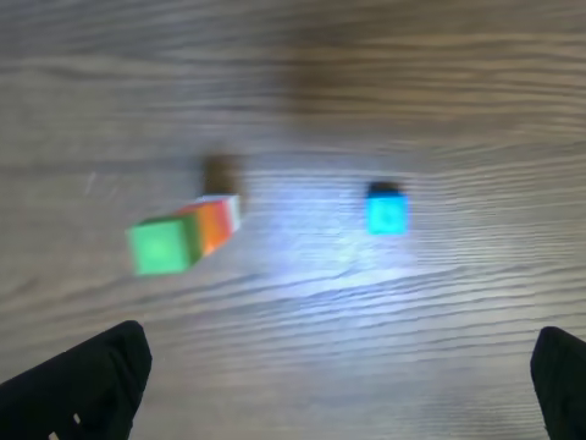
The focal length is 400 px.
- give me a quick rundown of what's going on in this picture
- it's a slightly blurry view looking down at a wood-grain surface with a few small colourful blocks on it. a green block sits with orange and whitish ones in a group on the left, and a blue block is off on its own to the right. two black gripper fingers poke in from the lower corners.
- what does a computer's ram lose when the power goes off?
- the data stored in it
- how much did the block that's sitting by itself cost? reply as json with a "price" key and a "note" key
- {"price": null, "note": "can't tell the price from a photo"}
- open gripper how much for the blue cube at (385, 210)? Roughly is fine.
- 3 centimetres
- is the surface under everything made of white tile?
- no, it looks like brown wood grain
